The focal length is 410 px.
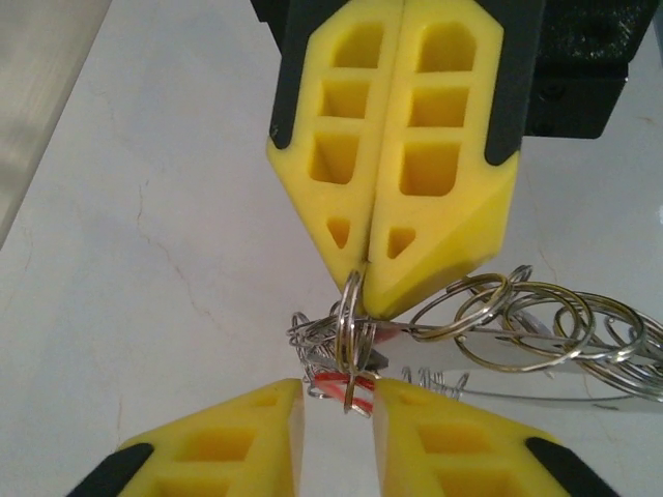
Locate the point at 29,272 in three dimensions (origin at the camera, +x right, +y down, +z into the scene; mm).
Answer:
(-355, 29, 472)

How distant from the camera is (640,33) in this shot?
0.320 feet

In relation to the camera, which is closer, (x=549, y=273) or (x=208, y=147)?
(x=549, y=273)

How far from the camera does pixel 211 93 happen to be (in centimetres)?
47.1

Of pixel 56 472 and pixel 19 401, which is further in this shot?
pixel 19 401

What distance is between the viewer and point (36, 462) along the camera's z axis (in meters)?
0.36

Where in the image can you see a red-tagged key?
(348, 385)

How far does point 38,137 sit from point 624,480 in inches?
29.66

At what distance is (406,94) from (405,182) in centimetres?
1.7

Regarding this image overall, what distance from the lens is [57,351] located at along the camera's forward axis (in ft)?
1.33

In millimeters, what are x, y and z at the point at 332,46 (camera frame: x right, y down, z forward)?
(0, -42, 85)

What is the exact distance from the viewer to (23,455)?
371mm

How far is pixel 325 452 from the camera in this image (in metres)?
0.27

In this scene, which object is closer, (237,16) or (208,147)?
(208,147)

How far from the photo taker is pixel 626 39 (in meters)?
0.10

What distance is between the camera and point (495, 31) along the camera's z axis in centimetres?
7.4

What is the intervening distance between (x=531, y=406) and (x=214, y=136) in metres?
0.38

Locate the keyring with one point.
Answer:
(350, 312)

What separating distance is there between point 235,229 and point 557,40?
12.35 inches
